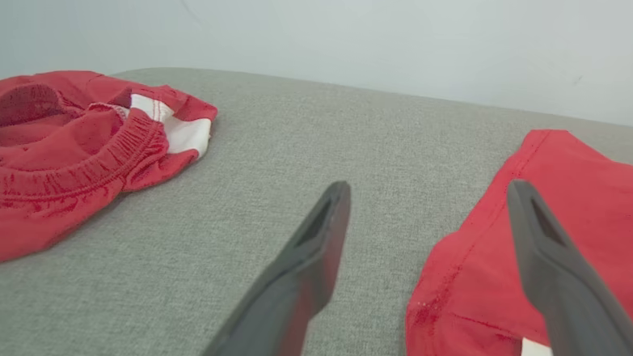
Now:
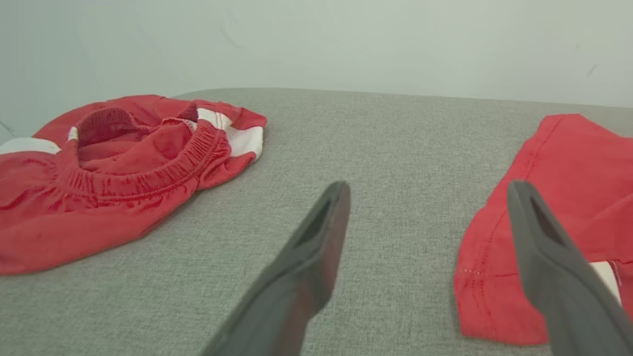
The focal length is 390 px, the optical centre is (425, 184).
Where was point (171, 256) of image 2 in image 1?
[79, 275]
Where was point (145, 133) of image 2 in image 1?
[72, 117]
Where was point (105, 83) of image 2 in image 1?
[50, 50]
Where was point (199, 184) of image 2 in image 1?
[124, 185]
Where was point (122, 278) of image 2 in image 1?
[14, 302]
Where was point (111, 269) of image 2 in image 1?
[2, 289]
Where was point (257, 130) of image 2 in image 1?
[204, 123]
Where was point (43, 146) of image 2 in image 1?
out of view
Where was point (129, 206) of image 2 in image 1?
[36, 209]
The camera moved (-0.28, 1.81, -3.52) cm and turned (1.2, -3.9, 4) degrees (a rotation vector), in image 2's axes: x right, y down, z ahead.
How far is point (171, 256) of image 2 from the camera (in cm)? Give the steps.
In image 1: (79, 275)
Lens distortion: too large to triangulate
Estimated depth: about 23.5 cm
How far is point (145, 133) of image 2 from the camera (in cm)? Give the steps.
In image 1: (72, 117)
Lens distortion: too large to triangulate
Estimated depth: about 34.2 cm
